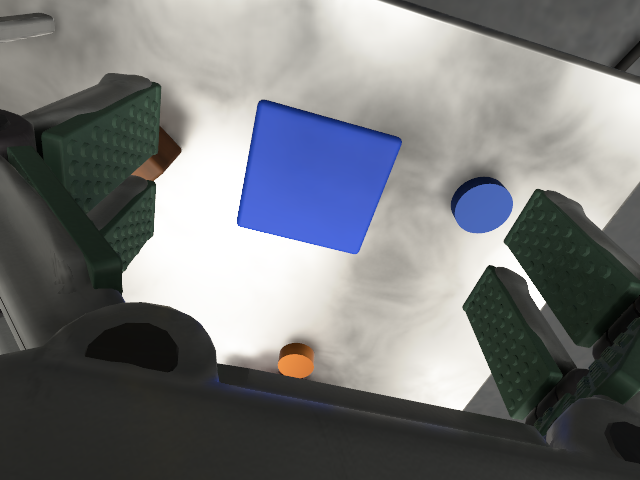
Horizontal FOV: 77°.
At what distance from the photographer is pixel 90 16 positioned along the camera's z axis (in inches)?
9.33

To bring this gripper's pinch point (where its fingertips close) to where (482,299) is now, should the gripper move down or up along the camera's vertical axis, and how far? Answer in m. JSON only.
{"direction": "down", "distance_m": 0.029}

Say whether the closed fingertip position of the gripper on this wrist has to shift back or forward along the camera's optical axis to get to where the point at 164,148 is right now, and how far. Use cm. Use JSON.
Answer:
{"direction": "forward", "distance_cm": 13.1}

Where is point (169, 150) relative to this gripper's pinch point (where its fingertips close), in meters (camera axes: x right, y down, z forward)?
(-0.104, -0.050, 0.135)

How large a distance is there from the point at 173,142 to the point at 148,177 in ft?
0.12

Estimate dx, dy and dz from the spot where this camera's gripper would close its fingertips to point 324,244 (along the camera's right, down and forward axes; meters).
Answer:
(-0.001, 0.012, 0.187)

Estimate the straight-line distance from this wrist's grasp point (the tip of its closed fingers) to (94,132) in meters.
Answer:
0.07

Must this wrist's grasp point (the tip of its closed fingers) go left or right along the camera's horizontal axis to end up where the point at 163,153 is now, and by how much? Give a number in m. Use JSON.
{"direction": "left", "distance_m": 0.105}

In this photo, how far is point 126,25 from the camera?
0.784 ft

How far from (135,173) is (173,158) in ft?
0.09

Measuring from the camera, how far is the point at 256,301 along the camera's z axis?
13.98 inches

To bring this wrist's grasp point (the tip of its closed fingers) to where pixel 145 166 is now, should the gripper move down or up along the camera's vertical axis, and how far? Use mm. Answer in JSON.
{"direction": "up", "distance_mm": 36}

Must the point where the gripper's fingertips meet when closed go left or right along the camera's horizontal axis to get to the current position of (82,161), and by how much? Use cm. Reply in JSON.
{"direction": "left", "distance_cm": 5.2}

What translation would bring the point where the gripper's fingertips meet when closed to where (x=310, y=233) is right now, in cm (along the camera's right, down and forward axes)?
(-1.2, 0.4, 18.1)

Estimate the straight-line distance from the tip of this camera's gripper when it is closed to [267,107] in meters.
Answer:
0.16

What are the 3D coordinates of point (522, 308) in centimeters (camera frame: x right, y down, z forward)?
(6.0, 2.0, 12.0)

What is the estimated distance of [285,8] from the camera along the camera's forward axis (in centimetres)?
23.2

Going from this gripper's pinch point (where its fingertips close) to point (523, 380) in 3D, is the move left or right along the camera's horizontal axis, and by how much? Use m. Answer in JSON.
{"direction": "right", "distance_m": 0.050}

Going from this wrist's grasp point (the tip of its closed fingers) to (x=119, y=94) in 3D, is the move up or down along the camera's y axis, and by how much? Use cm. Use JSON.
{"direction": "up", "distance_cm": 2.5}
